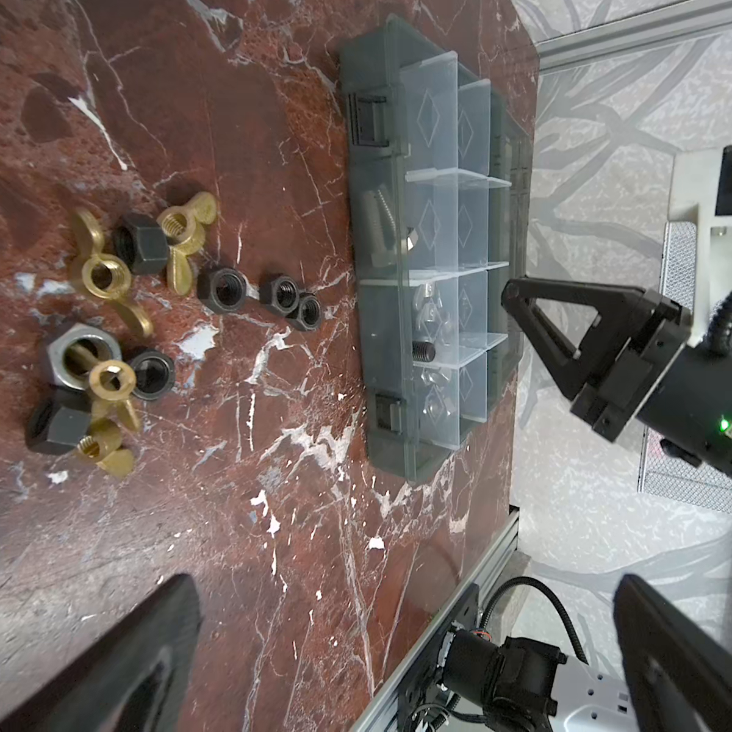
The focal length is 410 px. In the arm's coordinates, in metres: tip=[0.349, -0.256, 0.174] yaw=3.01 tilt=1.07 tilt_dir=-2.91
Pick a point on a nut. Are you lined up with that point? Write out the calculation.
Nut: at (60, 418)
Going straight down, the gripper lands at: (98, 466)
Error right in the picture ≈ -0.014 m
Error up in the picture ≈ 0.025 m
Picture right, in the arm's axes = (cos(yaw), sin(yaw)) = (cos(3.01), sin(3.01)) = (-0.991, 0.131)
Picture up, in the arm's axes = (-sin(yaw), cos(yaw)) = (-0.131, -0.991)
Move = error right × picture right + error up × picture up = -0.014 × (-0.991, 0.131) + 0.025 × (-0.131, -0.991) = (0.011, -0.027) m
Goal = tip + move = (0.349, -0.256) + (0.011, -0.027) = (0.360, -0.283) m
Length of the move = √(0.011² + (-0.027)²) = 0.029 m
Lined up (within 0.02 m)? 0.029 ≥ 0.02, so no
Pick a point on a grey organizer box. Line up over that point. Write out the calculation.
Grey organizer box: at (438, 148)
Going straight down, the gripper lands at: (98, 466)
Error right in the picture ≈ 0.223 m
Error up in the picture ≈ 0.170 m
Picture right, in the arm's axes = (cos(yaw), sin(yaw)) = (cos(3.01), sin(3.01)) = (-0.991, 0.131)
Picture up, in the arm's axes = (-sin(yaw), cos(yaw)) = (-0.131, -0.991)
Move = error right × picture right + error up × picture up = 0.223 × (-0.991, 0.131) + 0.170 × (-0.131, -0.991) = (-0.243, -0.139) m
Goal = tip + move = (0.349, -0.256) + (-0.243, -0.139) = (0.106, -0.395) m
Length of the move = √((-0.243)² + (-0.139)²) = 0.280 m
Lined up already (within 0.02 m)? 0.280 ≥ 0.02, so no
